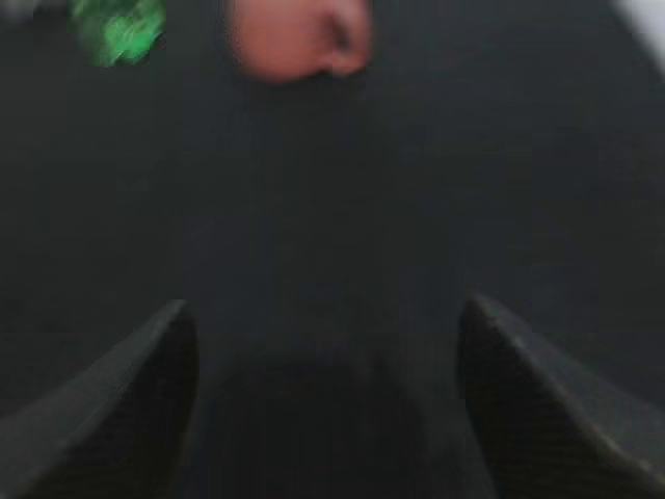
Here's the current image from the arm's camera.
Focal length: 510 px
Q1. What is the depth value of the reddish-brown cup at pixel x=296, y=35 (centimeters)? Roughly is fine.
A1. 30 centimetres

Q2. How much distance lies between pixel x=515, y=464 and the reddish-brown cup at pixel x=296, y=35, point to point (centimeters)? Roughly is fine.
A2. 27 centimetres

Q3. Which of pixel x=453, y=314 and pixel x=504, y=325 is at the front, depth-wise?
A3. pixel x=504, y=325

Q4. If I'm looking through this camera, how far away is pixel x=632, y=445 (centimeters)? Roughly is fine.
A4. 6 centimetres

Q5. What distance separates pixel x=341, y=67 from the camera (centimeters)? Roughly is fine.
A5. 33 centimetres

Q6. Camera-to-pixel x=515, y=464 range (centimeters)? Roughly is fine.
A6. 9 centimetres

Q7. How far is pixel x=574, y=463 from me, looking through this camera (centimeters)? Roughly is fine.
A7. 7 centimetres

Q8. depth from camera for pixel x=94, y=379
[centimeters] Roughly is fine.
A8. 8 centimetres

